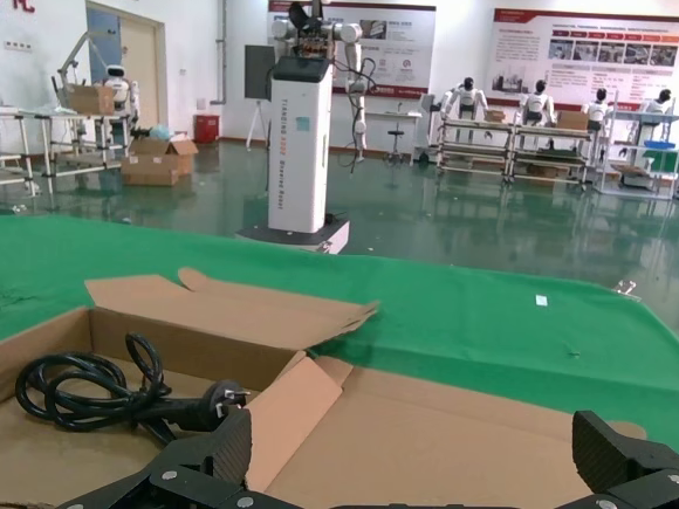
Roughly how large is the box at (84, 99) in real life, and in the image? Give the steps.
Actual span ≈ 54.2 cm
Edge pixels: (62, 99), (112, 101)
Span in the image = √((112 - 62)² + (101 - 99)²) = 50 px
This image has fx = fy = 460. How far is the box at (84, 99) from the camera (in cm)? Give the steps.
Distance = focal length · actual span / span in the image = 460 · 54.2 / 50 = 498.6 cm
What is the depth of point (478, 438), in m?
0.383
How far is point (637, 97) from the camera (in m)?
6.217
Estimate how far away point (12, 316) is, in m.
0.541
